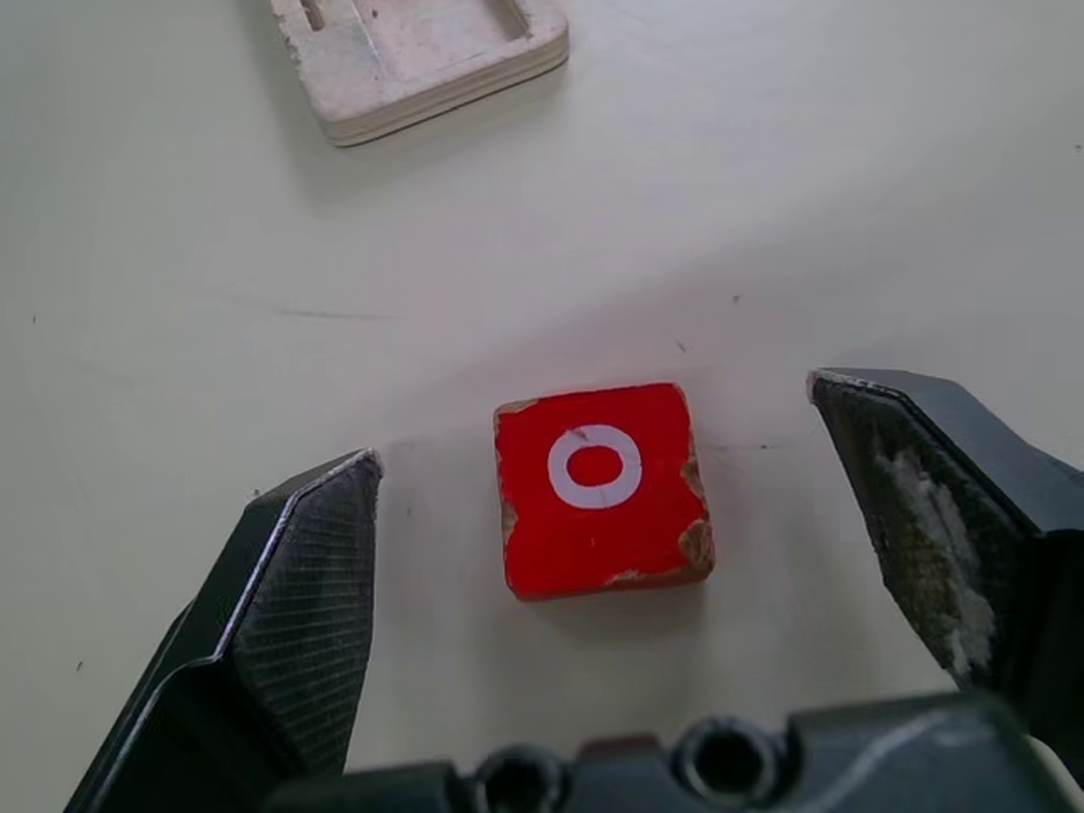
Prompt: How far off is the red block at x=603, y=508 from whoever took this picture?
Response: 0.100 m.

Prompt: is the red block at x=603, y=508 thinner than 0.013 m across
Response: No.

